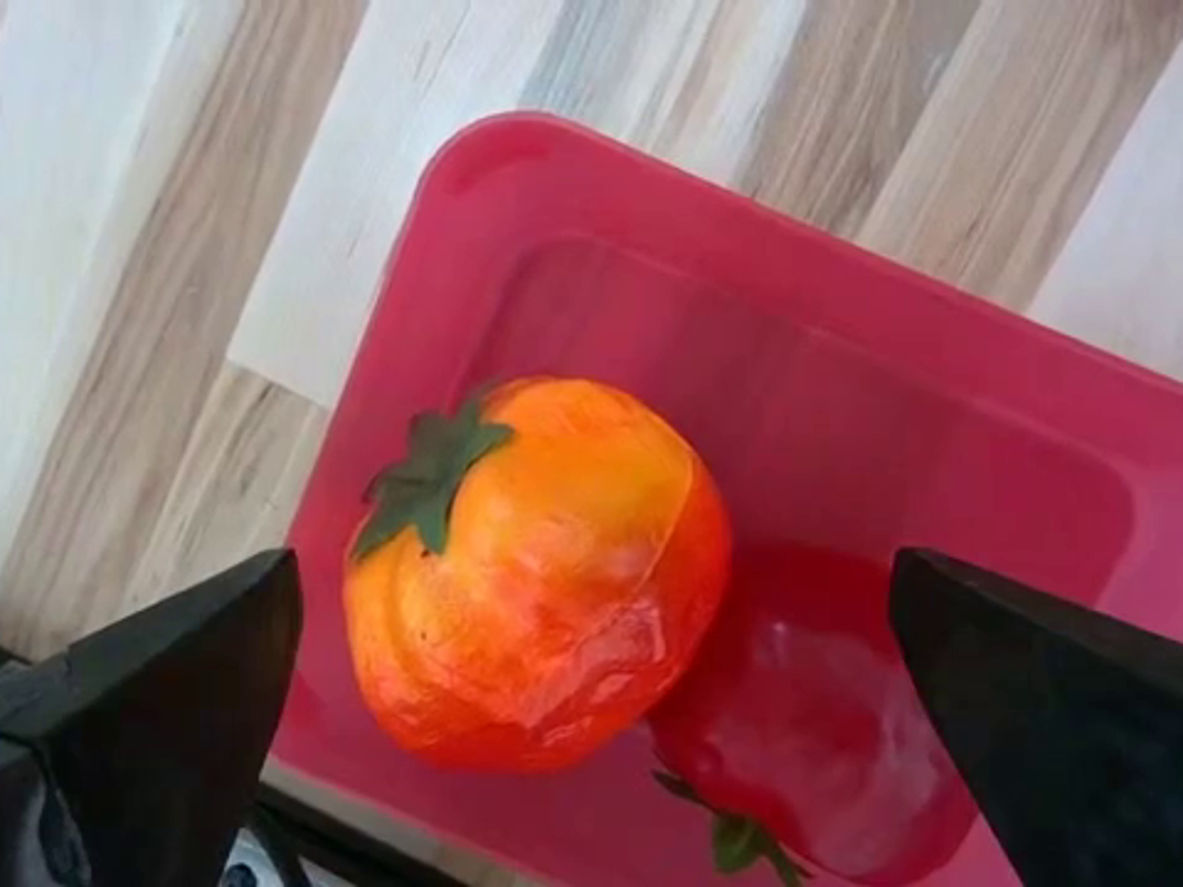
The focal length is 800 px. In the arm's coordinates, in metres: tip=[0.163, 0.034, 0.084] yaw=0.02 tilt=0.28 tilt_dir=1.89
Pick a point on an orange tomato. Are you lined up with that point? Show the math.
Orange tomato: pixel (540, 580)
Going straight down, the gripper lands at: (596, 566)
Gap right in the image ≈ -0.009 m
Gap up in the image ≈ -0.002 m
Image right, in the arm's axes = (cos(yaw), sin(yaw)) = (cos(0.02), sin(0.02)) = (1.000, 0.020)
Image up, in the arm's axes = (-sin(yaw), cos(yaw)) = (-0.020, 1.000)
Move = gap right * image right + gap up * image up = -0.009 * (1.000, 0.020) + (-0.002) * (-0.020, 1.000) = (-0.009, -0.002) m
Target = tip + move = (0.163, 0.034) + (-0.009, -0.002) = (0.154, 0.032) m
Distance to move = sqrt((-0.009)^2 + (-0.002)^2) = 0.009 m
Lined up (within 0.02 m)? 0.009 < 0.02, so yes
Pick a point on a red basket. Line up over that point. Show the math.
Red basket: pixel (957, 447)
Going straight down, the gripper lands at: (596, 566)
Gap right in the image ≈ 0.089 m
Gap up in the image ≈ 0.013 m
Image right, in the arm's axes = (cos(yaw), sin(yaw)) = (cos(0.02), sin(0.02)) = (1.000, 0.020)
Image up, in the arm's axes = (-sin(yaw), cos(yaw)) = (-0.020, 1.000)
Move = gap right * image right + gap up * image up = 0.089 * (1.000, 0.020) + 0.013 * (-0.020, 1.000) = (0.089, 0.015) m
Target = tip + move = (0.163, 0.034) + (0.089, 0.015) = (0.252, 0.049) m
Distance to move = sqrt(0.089^2 + 0.015^2) = 0.090 m
Lined up before moving (within 0.02 m)? 0.090 >= 0.02, so no
